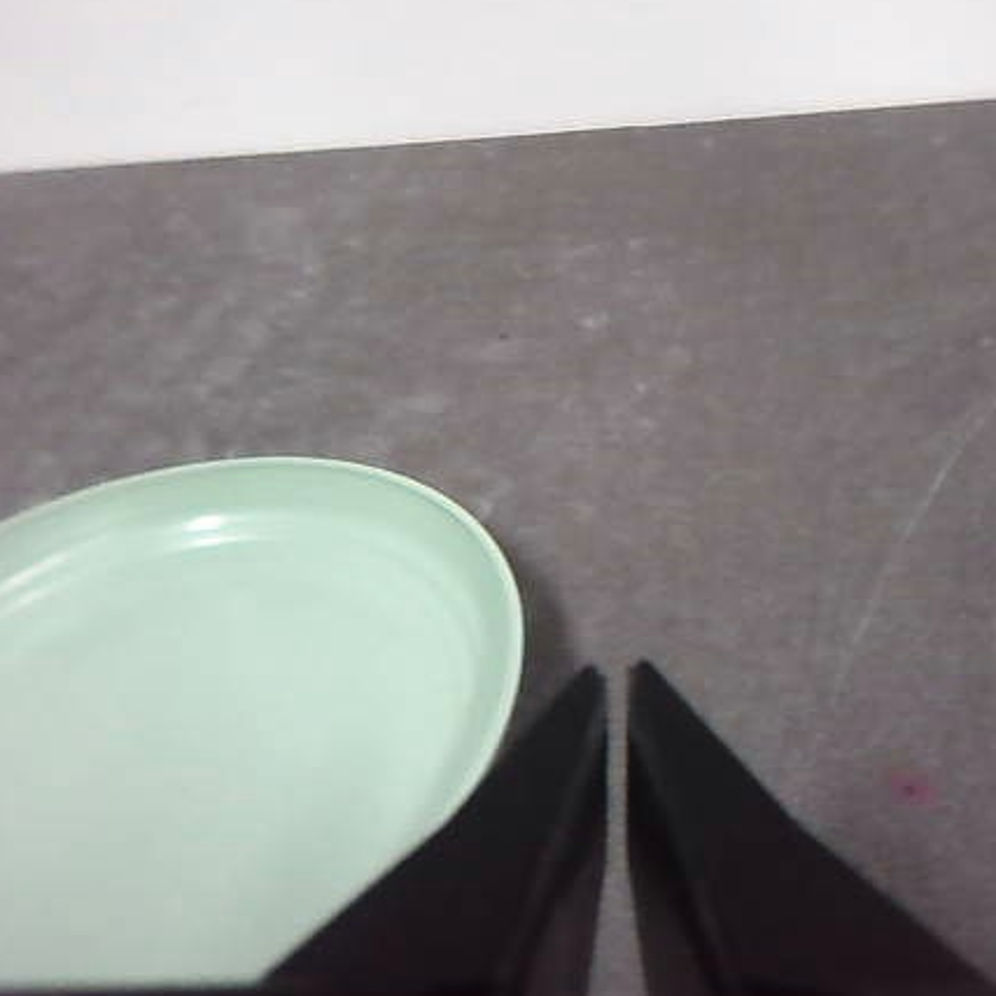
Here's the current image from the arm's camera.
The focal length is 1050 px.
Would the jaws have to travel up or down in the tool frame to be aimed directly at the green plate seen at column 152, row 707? Down.
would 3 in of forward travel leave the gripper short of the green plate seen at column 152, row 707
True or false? True.
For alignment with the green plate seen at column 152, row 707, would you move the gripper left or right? Left.
